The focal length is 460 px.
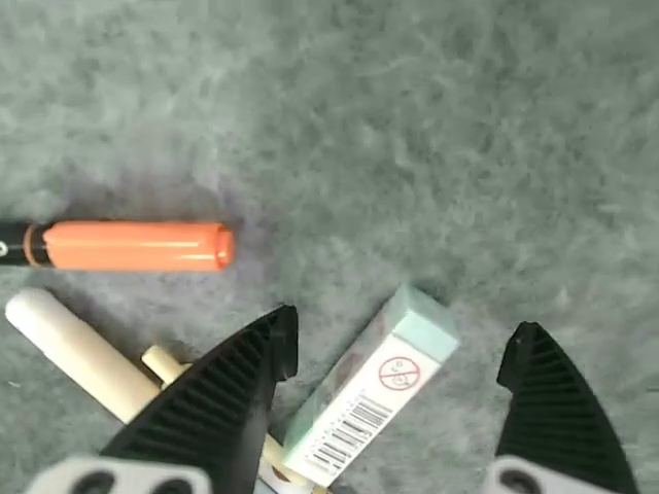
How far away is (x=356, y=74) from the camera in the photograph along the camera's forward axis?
105 mm

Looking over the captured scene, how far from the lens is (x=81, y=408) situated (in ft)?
0.461

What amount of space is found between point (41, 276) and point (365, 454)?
105mm

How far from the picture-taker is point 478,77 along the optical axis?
0.341 feet

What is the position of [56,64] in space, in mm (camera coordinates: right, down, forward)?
(-65, -42, 107)

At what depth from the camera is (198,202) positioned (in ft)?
0.383

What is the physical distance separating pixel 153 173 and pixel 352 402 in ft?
0.248

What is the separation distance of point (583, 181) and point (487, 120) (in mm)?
28

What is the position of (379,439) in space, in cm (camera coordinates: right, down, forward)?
(1.2, 5.8, 14.0)

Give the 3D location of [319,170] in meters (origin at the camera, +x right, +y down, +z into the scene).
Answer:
(-0.005, -0.019, 0.113)

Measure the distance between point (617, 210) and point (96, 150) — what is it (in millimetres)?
127

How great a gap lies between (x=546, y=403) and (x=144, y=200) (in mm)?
103

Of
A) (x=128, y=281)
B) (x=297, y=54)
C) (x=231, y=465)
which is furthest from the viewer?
(x=128, y=281)

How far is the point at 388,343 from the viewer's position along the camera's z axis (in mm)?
112

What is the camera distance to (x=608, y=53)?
101 millimetres

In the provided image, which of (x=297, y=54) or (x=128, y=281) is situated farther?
(x=128, y=281)

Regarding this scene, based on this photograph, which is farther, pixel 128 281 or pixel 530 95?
pixel 128 281

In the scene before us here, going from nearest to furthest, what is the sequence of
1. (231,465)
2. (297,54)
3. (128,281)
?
(231,465)
(297,54)
(128,281)

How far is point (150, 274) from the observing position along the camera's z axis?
12.4cm

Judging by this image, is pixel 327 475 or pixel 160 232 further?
pixel 327 475

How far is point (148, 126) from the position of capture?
11.1 cm

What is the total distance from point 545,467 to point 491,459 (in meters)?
0.068

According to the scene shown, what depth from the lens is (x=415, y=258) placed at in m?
0.119
